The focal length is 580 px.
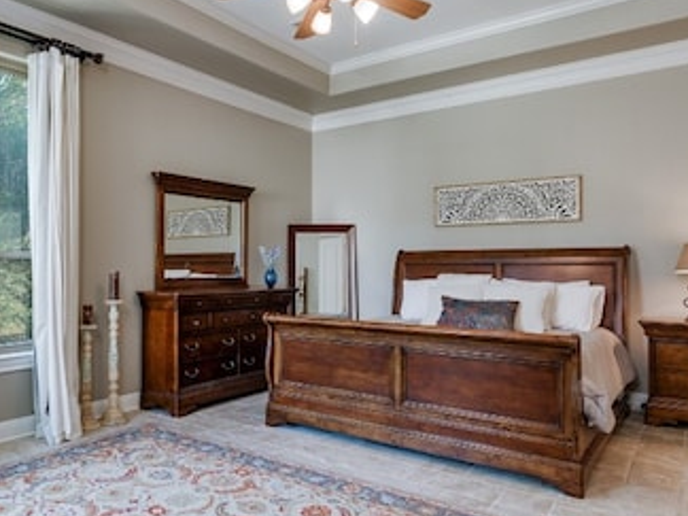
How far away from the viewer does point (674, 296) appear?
17.0ft

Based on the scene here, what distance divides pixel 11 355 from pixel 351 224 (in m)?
3.84

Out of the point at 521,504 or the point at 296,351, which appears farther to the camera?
the point at 296,351

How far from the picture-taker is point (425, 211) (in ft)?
20.1

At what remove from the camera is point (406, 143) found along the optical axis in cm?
624

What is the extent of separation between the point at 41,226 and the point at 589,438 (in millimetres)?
3614

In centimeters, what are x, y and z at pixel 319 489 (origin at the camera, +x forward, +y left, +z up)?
(313, 15, -123)

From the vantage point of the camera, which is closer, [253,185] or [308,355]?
[308,355]

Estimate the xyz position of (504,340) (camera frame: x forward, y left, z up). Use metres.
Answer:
(3.50, -0.86, -0.47)

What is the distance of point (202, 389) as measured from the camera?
4623mm

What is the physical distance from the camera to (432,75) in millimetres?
5551

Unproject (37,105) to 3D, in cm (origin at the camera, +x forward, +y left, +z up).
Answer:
(367, 211, 105)

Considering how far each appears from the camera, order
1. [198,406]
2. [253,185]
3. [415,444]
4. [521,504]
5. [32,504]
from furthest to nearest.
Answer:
1. [253,185]
2. [198,406]
3. [415,444]
4. [521,504]
5. [32,504]

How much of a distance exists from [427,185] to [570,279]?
158 cm

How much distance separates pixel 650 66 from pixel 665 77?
140 millimetres

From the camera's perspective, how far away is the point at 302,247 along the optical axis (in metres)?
6.43

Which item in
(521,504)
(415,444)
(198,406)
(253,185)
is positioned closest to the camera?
(521,504)

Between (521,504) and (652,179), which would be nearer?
(521,504)

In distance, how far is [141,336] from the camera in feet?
15.3

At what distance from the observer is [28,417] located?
12.3 feet

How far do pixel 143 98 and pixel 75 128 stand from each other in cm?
91

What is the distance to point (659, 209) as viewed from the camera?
5256 millimetres

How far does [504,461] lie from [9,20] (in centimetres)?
418
